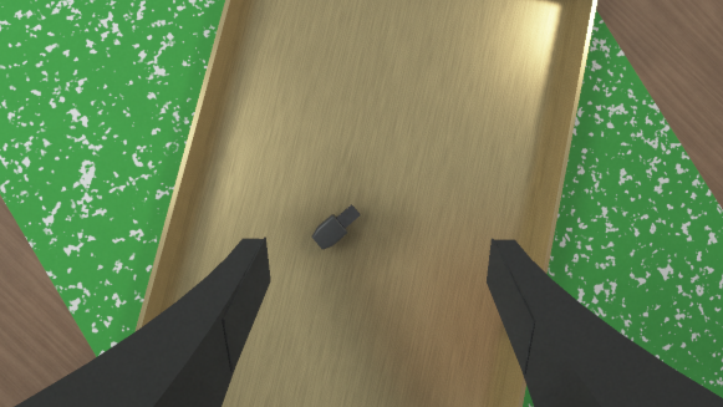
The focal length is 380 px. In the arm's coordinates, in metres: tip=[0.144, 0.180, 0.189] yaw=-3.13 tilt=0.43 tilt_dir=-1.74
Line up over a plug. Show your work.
Plug: pixel (335, 228)
Where the gripper would land: (362, 221)
Offset right in the picture ≈ -0.017 m
Offset up in the picture ≈ -0.002 m
Picture right, in the arm's axes = (cos(yaw), sin(yaw)) = (cos(-3.13), sin(-3.13)) = (-1.000, -0.012)
Picture up, in the arm's axes = (-sin(yaw), cos(yaw)) = (0.012, -1.000)
Move = offset right × picture right + offset up × picture up = -0.017 × (-1.000, -0.012) + (-0.002) × (0.012, -1.000) = (0.017, 0.002) m
New position = tip + move = (0.144, 0.180) + (0.017, 0.002) = (0.161, 0.182) m
Distance to move = √(0.017² + 0.002²) = 0.017 m
Lined up to begin with (within 0.02 m)? 0.017 < 0.02, so yes
